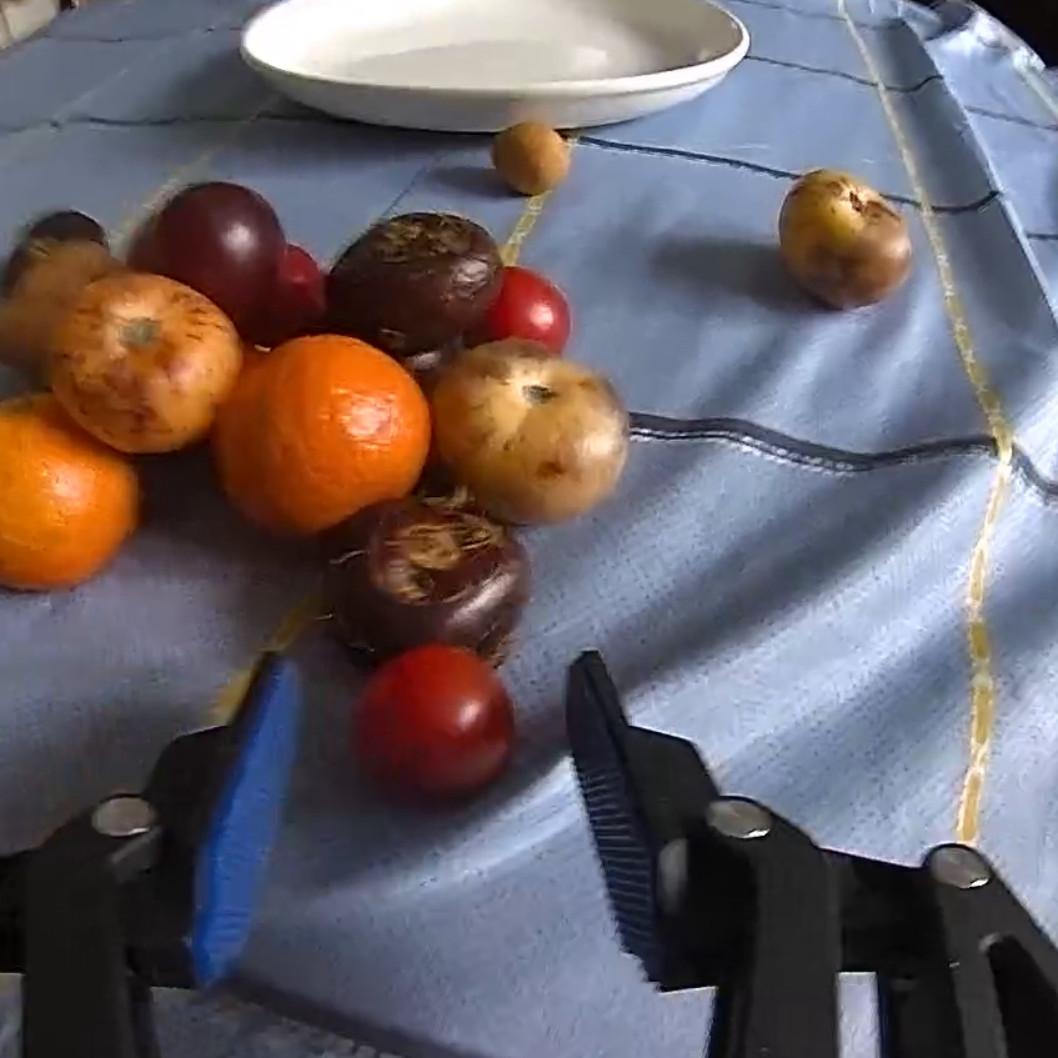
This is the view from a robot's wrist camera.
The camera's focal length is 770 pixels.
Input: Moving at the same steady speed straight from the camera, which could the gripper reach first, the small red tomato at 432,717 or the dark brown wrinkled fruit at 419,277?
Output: The small red tomato.
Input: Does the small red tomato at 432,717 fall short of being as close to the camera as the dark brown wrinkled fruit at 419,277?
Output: No.
